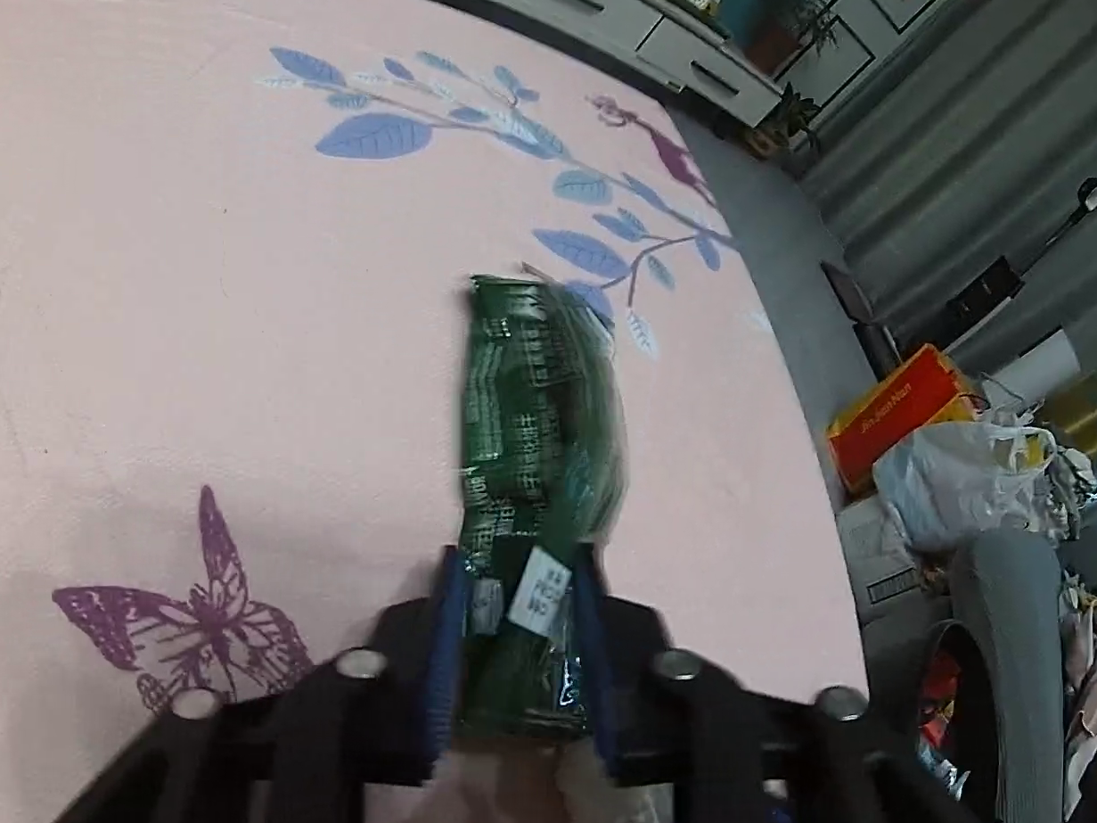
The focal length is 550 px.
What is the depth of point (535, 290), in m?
0.158
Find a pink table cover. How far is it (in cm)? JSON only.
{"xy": [158, 224], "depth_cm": 12.7}
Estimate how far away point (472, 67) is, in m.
0.259
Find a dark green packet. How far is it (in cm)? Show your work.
Position in the image: (544, 477)
Edges: (464, 506), (616, 509)
Apparent size = √((616 − 464)² + (509 − 506)²) = 152 px
Real size ≈ 3.7 cm
Distance = focal length × real size ÷ apparent size = 550 × 3.7 ÷ 152 = 13.4 cm
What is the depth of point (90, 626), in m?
0.080
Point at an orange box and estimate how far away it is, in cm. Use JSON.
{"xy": [925, 389], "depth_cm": 90.3}
